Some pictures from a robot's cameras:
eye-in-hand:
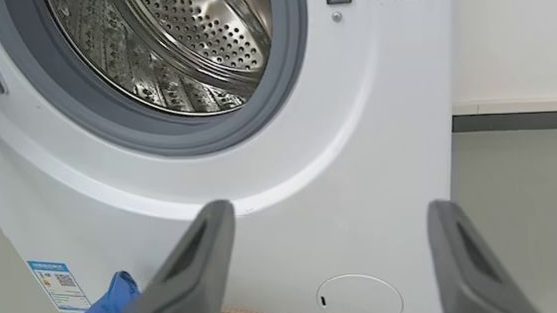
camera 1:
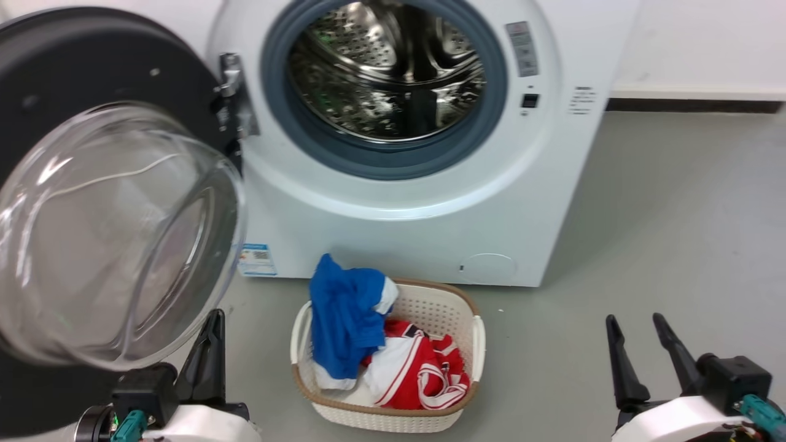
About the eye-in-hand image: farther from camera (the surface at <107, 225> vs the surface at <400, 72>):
The surface at <107, 225>
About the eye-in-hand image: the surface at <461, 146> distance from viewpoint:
1.074 meters
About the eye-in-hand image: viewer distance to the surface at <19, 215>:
0.698 meters
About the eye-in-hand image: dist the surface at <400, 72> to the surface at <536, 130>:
0.778 meters
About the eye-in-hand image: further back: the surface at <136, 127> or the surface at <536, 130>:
The surface at <536, 130>
